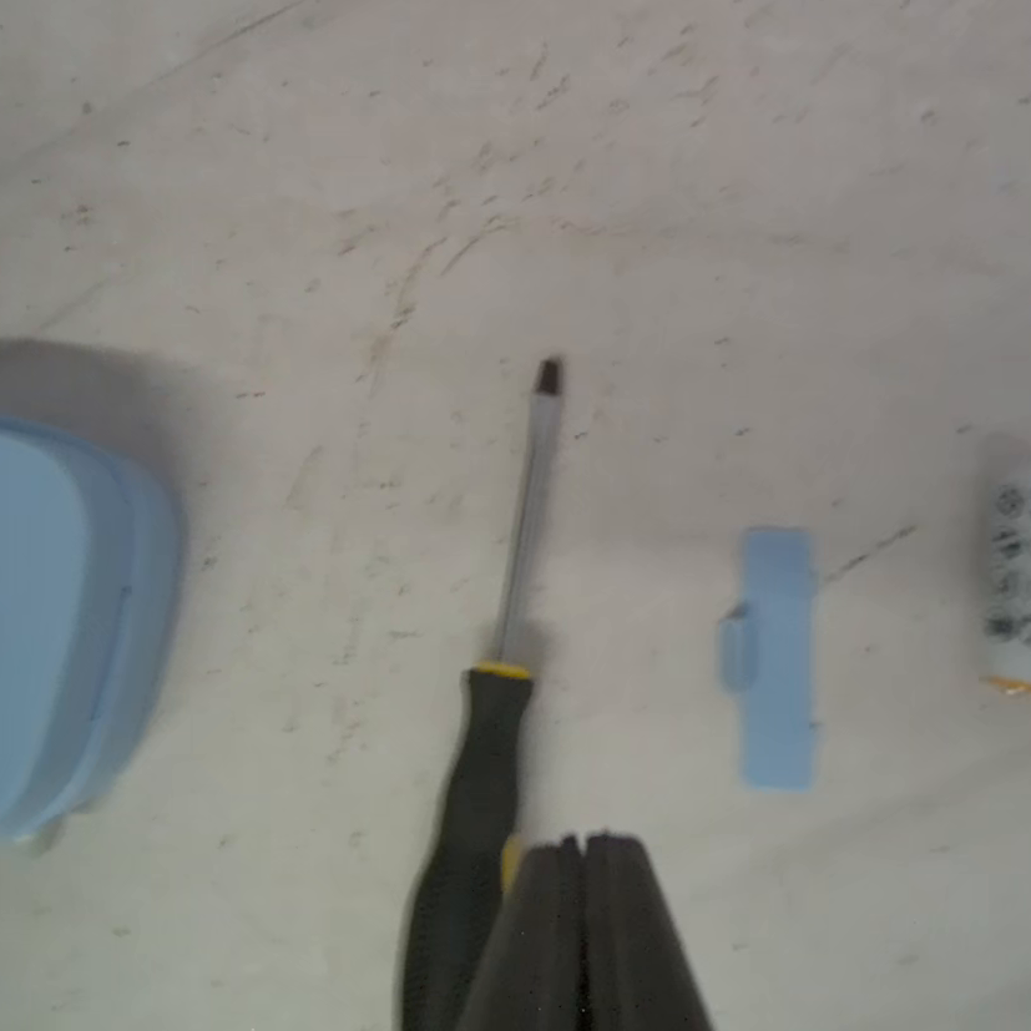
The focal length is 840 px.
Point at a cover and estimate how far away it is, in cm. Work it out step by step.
Position in the image: (776, 663)
Edges: (720, 659), (813, 660)
Size in the image = √((813 - 720)² + (660 - 659)²) = 93 px
True size ≈ 2.3 cm
Depth = focal length × true size / size in the image = 840 × 2.3 / 93 = 20.8 cm
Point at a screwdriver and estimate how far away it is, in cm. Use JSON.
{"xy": [509, 663], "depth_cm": 21.6}
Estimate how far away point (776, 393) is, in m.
0.221
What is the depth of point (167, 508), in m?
0.230
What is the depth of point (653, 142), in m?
0.237
